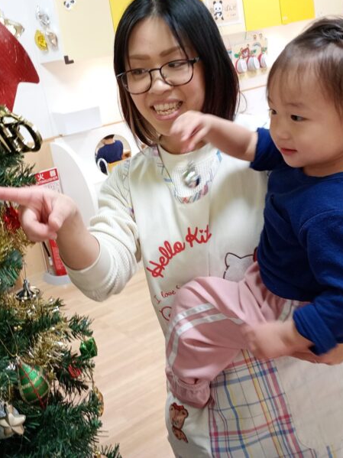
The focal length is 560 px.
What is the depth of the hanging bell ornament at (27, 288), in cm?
97.2
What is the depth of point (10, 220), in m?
0.892
